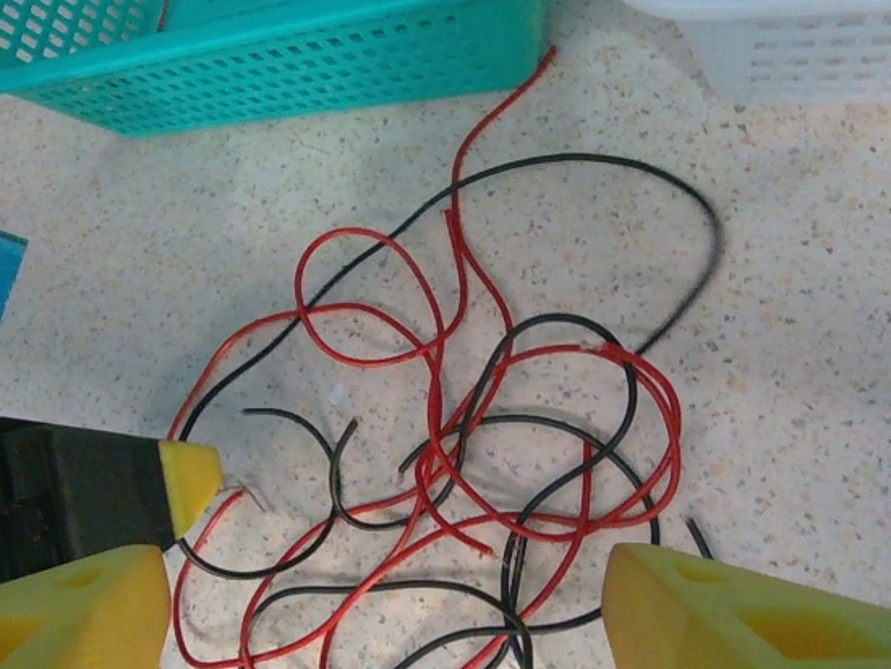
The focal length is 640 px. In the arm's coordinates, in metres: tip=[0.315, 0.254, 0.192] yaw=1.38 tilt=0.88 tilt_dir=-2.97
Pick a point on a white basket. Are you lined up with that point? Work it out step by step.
White basket: at (823, 41)
Going straight down, the gripper lands at: (567, 572)
Offset right in the image ~ 0.106 m
Offset up in the image ~ 0.154 m
Image right, in the arm's axes = (cos(yaw), sin(yaw)) = (cos(1.38), sin(1.38)) = (0.190, 0.982)
Image up, in the arm's axes = (-sin(yaw), cos(yaw)) = (-0.982, 0.190)
Move = offset right * image right + offset up * image up = 0.106 * (0.190, 0.982) + 0.154 * (-0.982, 0.190) = (-0.131, 0.133) m
New position = tip + move = (0.315, 0.254) + (-0.131, 0.133) = (0.184, 0.387) m
Distance to move = sqrt((-0.131)**2 + 0.133**2) = 0.187 m
Lined up (within 0.02 m)? 0.187 >= 0.02, so no
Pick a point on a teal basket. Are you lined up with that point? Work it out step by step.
Teal basket: at (148, 52)
Going straight down, the gripper lands at: (567, 572)
Offset right in the image ~ -0.137 m
Offset up in the image ~ 0.215 m
Image right, in the arm's axes = (cos(yaw), sin(yaw)) = (cos(1.38), sin(1.38)) = (0.190, 0.982)
Image up, in the arm's axes = (-sin(yaw), cos(yaw)) = (-0.982, 0.190)
Move = offset right * image right + offset up * image up = -0.137 * (0.190, 0.982) + 0.215 * (-0.982, 0.190) = (-0.237, -0.094) m
New position = tip + move = (0.315, 0.254) + (-0.237, -0.094) = (0.078, 0.160) m
Distance to move = sqrt((-0.237)**2 + (-0.094)**2) = 0.255 m
Lined up (within 0.02 m)? 0.255 >= 0.02, so no
